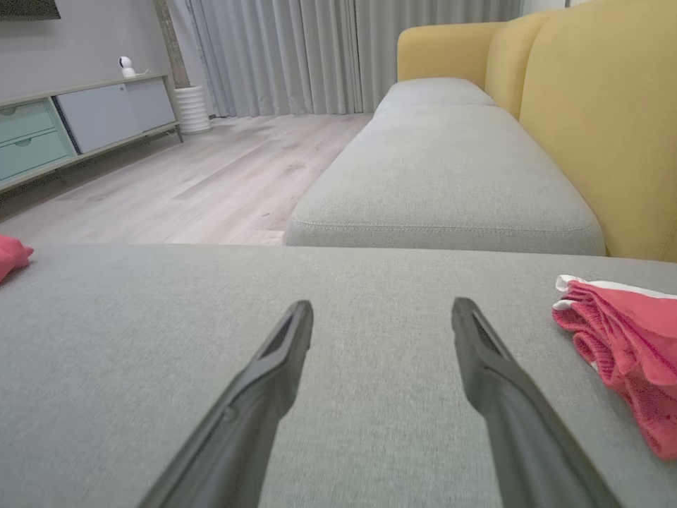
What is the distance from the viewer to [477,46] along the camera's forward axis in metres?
2.324

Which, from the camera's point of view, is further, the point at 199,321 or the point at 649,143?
the point at 649,143

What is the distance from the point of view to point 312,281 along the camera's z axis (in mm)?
368

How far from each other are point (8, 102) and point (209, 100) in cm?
229.4

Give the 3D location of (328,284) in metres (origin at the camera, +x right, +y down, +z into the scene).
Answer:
(-0.010, 0.032, 0.359)

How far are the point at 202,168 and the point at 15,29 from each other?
126.6cm

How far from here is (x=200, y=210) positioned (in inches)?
65.01

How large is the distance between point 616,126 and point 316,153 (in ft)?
6.337

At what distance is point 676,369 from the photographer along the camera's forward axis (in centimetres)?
16.1

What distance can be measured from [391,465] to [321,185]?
60.1cm

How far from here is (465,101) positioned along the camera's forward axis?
1.482 m

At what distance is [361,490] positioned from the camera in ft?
0.596

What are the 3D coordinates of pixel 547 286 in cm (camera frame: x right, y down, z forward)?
(20.7, 3.2, 32.2)

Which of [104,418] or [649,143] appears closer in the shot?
[104,418]

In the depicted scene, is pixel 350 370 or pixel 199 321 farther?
pixel 199 321

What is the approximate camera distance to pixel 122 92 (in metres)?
2.418

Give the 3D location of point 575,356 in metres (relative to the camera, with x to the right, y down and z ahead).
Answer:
(0.180, 0.078, 0.240)

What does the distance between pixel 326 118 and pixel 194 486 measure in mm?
3644

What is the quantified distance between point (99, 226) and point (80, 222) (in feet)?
0.478

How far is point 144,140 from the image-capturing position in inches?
125.26

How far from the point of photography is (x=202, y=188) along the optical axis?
194.0cm

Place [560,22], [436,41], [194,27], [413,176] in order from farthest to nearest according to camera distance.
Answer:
[194,27] > [436,41] > [560,22] > [413,176]

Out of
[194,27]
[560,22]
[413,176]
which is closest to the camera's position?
[413,176]
